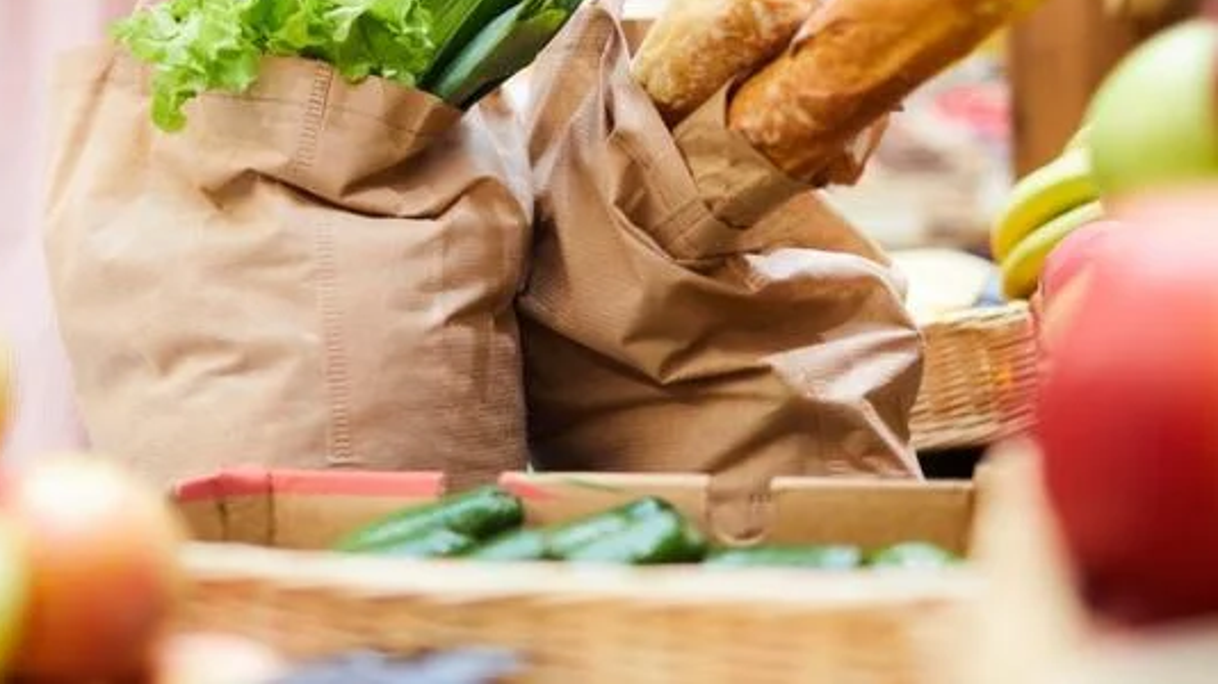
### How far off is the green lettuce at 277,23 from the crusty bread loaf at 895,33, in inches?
19.9

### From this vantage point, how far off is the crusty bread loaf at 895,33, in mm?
1978

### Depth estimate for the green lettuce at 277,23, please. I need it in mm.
2210

